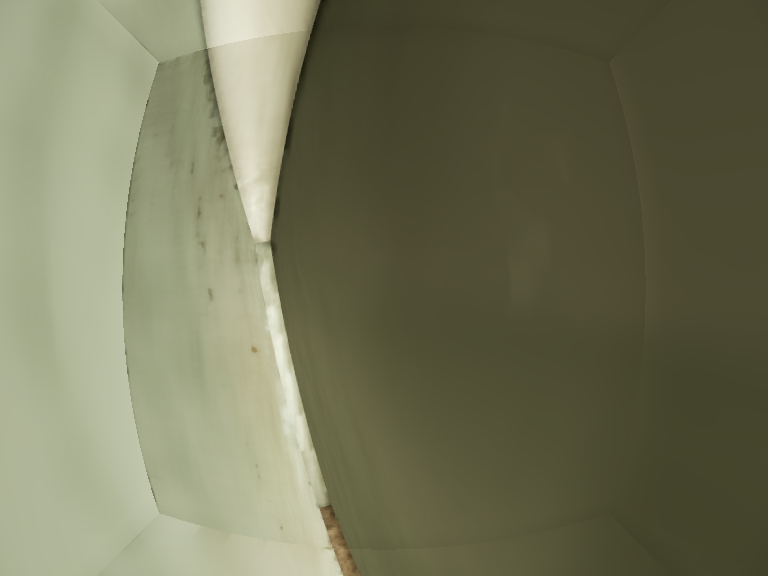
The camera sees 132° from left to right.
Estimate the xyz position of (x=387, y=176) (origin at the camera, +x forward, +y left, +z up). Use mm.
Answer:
(181, -2, 63)

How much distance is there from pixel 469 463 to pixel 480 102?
159mm

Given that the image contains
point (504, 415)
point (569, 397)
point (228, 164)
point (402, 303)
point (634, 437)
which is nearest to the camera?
point (634, 437)

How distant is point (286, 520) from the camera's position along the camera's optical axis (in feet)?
0.981

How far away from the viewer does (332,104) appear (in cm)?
25.9

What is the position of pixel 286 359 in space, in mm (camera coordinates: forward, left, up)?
(2501, 766, -562)

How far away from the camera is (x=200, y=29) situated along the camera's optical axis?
216 millimetres

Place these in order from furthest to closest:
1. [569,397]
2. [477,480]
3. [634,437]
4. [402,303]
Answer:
1. [402,303]
2. [477,480]
3. [569,397]
4. [634,437]

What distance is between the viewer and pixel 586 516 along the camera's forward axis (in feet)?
0.250

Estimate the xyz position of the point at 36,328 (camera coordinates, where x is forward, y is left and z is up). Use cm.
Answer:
(3.6, 6.2, -0.7)

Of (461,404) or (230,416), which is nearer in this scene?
(461,404)

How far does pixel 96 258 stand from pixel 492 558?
0.217m

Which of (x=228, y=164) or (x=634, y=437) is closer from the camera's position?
(x=634, y=437)

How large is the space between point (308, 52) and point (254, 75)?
0.300 ft

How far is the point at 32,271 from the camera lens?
0.118ft

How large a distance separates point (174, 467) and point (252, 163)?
0.754 meters

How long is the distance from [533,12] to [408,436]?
9.76 inches

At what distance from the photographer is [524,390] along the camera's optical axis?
104 mm

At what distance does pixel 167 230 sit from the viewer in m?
0.136

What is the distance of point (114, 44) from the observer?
6.1 centimetres

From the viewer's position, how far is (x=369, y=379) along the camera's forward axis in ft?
0.986

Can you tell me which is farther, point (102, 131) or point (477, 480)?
point (477, 480)

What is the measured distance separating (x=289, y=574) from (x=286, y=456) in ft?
1.656
